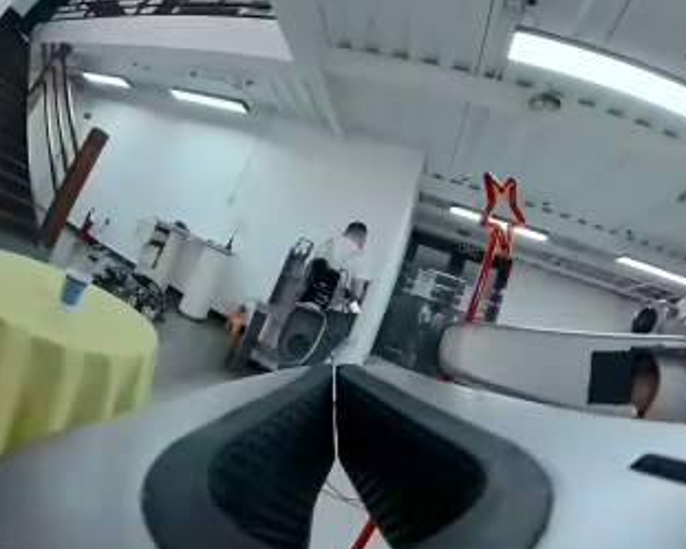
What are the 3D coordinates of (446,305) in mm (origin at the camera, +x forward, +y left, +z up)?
(5383, -1676, -530)

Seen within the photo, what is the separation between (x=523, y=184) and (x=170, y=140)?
435.5 centimetres

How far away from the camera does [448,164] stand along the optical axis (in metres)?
3.454

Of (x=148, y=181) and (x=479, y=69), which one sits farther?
(x=148, y=181)

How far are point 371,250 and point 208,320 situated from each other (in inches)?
68.62

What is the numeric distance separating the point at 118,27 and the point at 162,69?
79.6 cm

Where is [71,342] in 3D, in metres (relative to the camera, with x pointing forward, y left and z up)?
(0.570, 0.542, -0.162)

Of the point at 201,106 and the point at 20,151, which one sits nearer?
the point at 20,151

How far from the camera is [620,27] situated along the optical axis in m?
1.172

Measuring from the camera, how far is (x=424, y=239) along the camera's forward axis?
5.481m

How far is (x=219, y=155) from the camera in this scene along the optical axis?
366.7 centimetres

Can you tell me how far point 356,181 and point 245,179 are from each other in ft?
4.166

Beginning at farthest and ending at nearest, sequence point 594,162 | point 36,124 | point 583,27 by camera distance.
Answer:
point 36,124 > point 594,162 > point 583,27

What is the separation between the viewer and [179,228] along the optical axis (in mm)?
3188

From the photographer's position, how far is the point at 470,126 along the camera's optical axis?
2631 millimetres

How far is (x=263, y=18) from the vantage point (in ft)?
7.693

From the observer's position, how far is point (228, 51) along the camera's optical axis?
236.4 centimetres

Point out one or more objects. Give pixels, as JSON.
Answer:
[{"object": "star stick", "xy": [499, 208]}]
